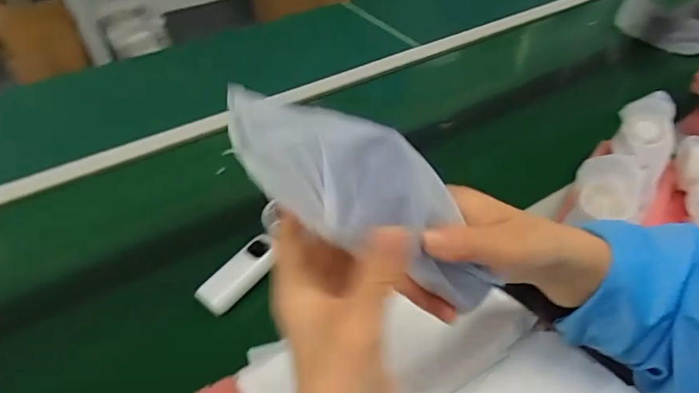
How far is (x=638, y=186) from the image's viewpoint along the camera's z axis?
0.485 m

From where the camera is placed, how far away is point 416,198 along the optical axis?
0.810 ft

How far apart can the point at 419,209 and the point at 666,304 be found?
0.218m

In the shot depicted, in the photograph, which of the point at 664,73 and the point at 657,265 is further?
the point at 664,73

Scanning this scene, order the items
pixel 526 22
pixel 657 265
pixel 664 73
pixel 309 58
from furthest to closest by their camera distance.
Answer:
pixel 309 58 > pixel 526 22 > pixel 664 73 > pixel 657 265

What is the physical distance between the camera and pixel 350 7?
1.079m

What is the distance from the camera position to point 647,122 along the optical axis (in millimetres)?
574

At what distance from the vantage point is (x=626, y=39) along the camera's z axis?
0.923m

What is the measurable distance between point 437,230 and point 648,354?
0.234 m

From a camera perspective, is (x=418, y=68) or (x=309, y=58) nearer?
(x=418, y=68)

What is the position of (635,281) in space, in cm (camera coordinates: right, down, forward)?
(20.4, 6.0, 32.5)

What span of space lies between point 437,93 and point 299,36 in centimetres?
35.4

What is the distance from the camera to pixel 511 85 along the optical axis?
35.91 inches

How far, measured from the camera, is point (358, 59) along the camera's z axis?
1127 mm

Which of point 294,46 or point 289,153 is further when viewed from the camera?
point 294,46

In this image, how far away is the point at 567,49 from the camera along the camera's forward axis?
927 mm

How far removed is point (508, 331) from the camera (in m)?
0.417

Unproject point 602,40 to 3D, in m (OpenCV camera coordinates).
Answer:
(0.510, -0.314, 0.930)

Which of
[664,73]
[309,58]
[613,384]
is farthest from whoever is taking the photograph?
[309,58]

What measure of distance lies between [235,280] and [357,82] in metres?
0.465

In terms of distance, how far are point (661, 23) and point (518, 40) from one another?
0.257 meters

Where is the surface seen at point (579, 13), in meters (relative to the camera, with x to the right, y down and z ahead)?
(0.495, -0.392, 0.993)

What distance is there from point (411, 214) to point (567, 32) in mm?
896
